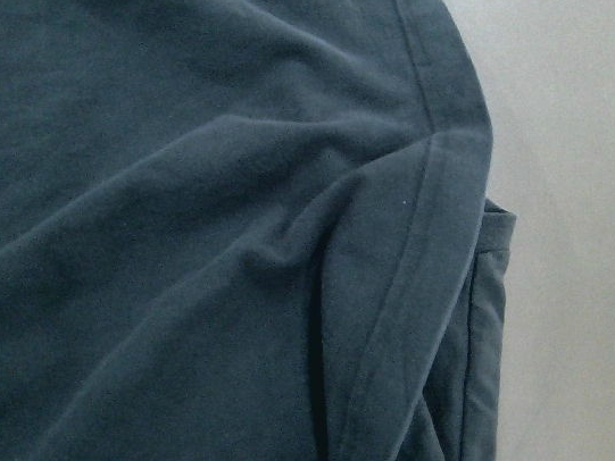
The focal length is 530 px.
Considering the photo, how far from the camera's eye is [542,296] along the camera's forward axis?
0.724 feet

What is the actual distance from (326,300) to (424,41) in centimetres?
13.2

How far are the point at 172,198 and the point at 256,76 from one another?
65mm

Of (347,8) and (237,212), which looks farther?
(347,8)

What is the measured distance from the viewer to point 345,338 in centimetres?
17.9

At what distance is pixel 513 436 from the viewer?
0.654 feet

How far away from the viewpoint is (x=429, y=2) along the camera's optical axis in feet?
0.814

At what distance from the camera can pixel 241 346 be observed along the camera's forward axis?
18.3 centimetres

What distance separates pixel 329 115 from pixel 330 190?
3.5 cm

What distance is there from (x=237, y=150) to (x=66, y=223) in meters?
0.067

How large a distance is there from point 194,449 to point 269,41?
16.1cm

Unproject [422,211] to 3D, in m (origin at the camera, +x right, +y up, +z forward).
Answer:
(0.041, 0.007, 0.187)

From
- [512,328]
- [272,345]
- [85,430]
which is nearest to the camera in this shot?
[85,430]

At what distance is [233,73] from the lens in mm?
220

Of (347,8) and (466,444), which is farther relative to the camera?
(347,8)

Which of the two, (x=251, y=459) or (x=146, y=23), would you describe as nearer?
(x=251, y=459)

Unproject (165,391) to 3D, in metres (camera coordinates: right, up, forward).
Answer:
(-0.047, -0.053, 0.174)

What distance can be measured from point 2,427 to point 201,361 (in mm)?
63

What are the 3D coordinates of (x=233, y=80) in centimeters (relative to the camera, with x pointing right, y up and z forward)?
(-3.1, 6.3, 21.9)

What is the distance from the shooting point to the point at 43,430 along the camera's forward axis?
0.164 metres

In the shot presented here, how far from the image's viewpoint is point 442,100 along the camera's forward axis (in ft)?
0.740

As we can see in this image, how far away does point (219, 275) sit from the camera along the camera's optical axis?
187 mm

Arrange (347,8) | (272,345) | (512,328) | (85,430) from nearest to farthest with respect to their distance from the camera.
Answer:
(85,430) → (272,345) → (512,328) → (347,8)
